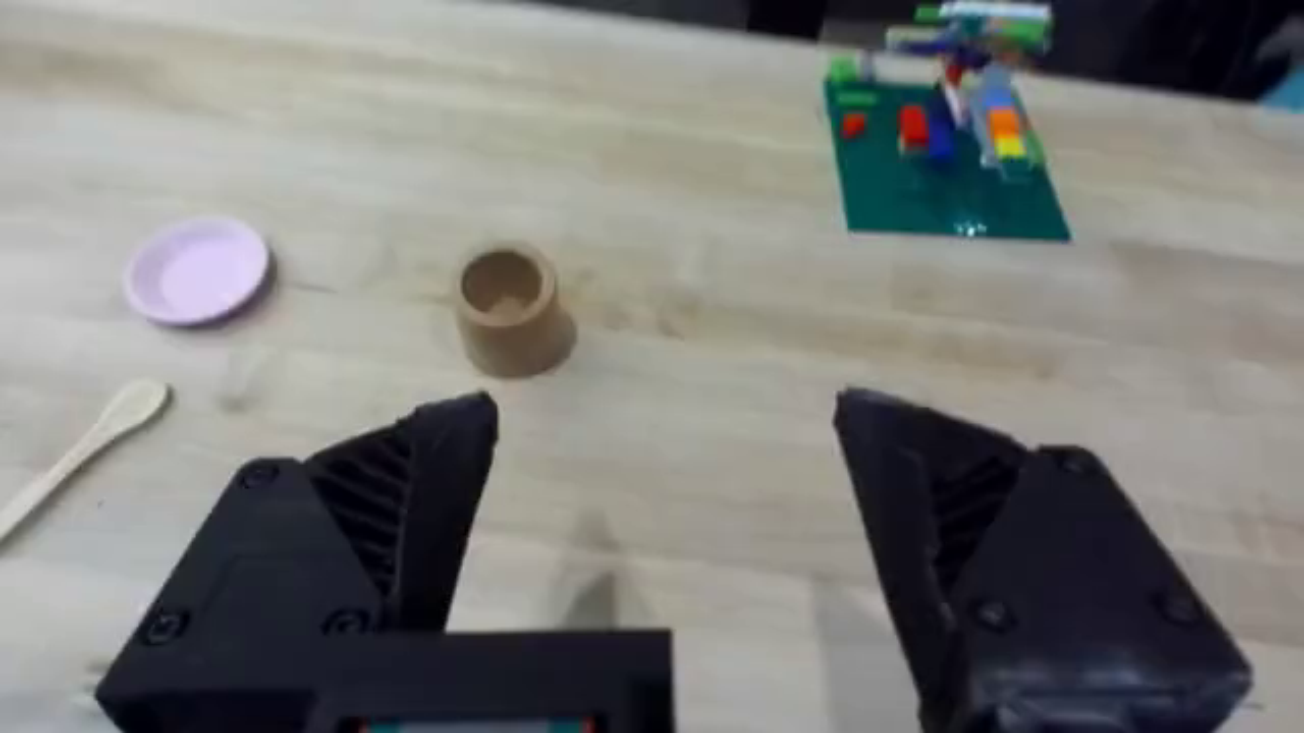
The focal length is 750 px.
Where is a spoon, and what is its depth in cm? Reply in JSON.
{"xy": [84, 459], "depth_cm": 39.1}
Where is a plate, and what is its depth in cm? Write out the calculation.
Pixel: (198, 273)
Edges: (127, 272), (269, 272)
Apparent size = 269 − 127 = 142 px
Actual size ≈ 8.2 cm
Distance from the camera = focal length × actual size ÷ apparent size = 750 × 8.2 ÷ 142 = 43.3 cm
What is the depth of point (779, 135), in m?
0.562
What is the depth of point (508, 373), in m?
0.431
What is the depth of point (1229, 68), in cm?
167.5
